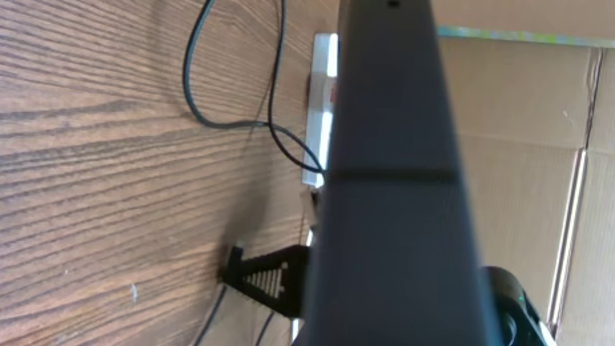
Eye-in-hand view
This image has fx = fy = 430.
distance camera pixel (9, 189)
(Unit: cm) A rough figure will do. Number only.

24

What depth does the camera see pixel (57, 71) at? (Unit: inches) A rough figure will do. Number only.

10

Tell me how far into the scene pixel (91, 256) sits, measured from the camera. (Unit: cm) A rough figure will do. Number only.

29

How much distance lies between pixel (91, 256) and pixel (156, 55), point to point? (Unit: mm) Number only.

141

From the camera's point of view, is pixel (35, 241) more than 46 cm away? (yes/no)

no

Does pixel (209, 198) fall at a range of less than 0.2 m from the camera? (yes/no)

no

